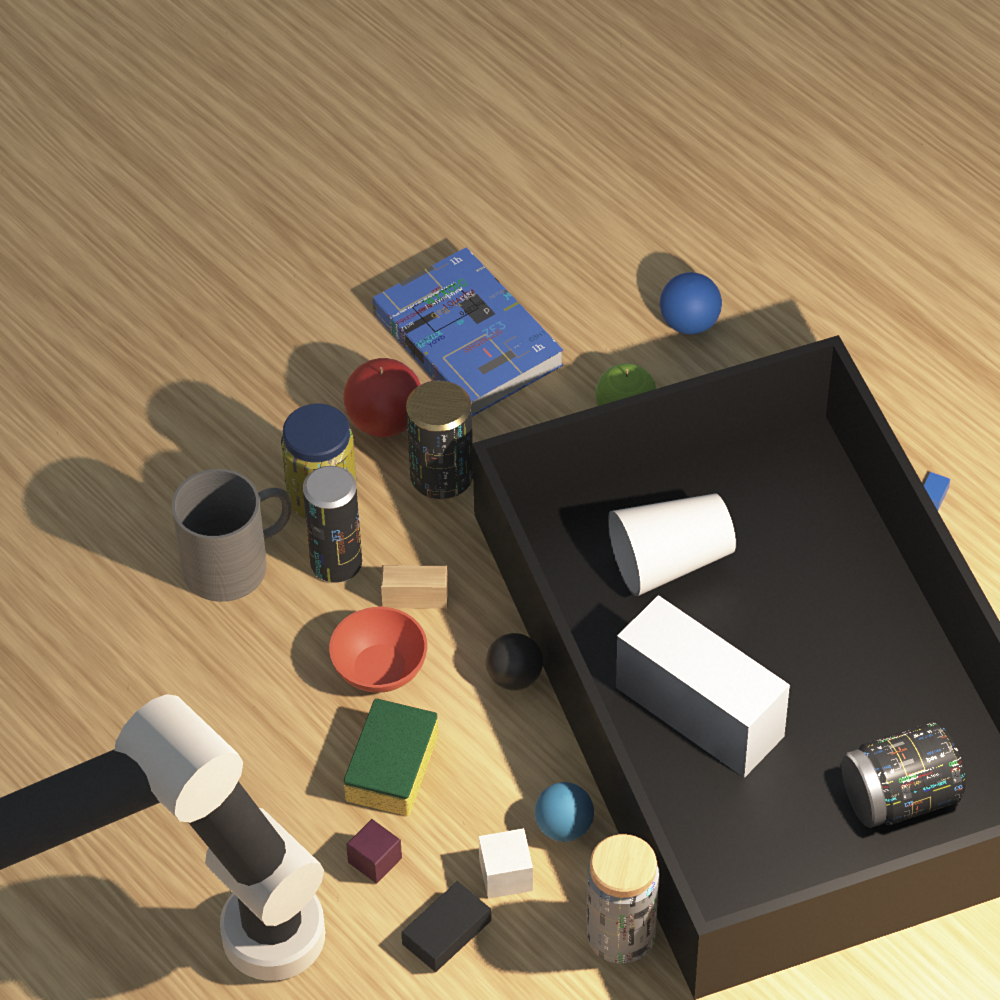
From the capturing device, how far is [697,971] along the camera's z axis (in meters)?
2.98

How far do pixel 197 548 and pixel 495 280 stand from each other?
0.50 meters

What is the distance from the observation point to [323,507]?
320.8cm

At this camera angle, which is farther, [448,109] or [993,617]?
[448,109]

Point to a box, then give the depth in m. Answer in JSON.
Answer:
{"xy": [446, 926], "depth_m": 3.042}

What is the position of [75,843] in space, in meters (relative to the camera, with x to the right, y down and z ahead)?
(-0.407, 0.330, 3.131)

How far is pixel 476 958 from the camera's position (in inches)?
120.07

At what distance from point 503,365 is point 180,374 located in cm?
34.6

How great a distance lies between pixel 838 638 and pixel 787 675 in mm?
69

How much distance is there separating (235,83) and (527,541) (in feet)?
2.70

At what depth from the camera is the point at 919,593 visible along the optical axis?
3.29 metres

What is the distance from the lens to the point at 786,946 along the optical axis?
9.852 feet

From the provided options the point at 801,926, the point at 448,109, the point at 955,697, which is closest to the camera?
the point at 801,926

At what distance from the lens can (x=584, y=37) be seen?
148.75 inches

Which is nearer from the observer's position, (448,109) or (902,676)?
(902,676)

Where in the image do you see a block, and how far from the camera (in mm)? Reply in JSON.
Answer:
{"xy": [701, 686], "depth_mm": 3119}

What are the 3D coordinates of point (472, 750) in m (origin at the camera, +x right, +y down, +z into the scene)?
(-0.027, 0.245, 3.189)

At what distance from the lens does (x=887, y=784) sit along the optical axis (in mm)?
3069

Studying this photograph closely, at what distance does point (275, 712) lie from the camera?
3219 mm
